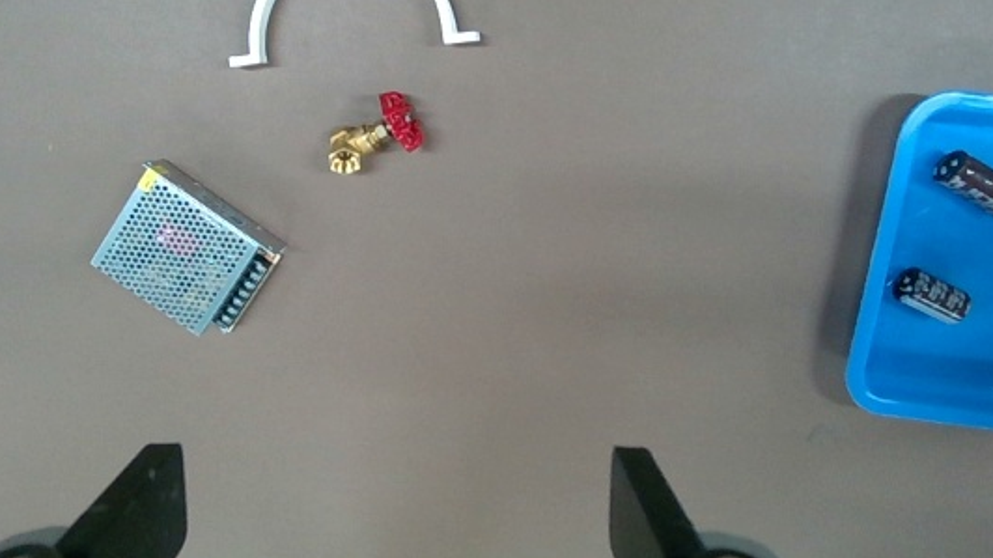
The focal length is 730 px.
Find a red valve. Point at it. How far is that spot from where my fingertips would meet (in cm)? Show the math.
Where the fingertips would meet: at (397, 486), depth ≈ 16.4 cm
Red valve: at (405, 129), depth ≈ 55.7 cm
Ahead = object depth - fingertip depth = 55.7 - 16.4 = 39.3 cm
Right of the fingertips ≈ -1.8 cm
Down from the fingertips ≈ -12.7 cm
Straight-line distance = √(ahead² + right² + down²) = √(39.3² + (-1.8)² + (-12.7)²) = 41.3 cm
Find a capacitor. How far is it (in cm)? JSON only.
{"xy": [919, 290], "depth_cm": 56.7}
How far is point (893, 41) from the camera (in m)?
0.565
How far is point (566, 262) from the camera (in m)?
0.613
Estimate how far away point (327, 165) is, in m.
0.609
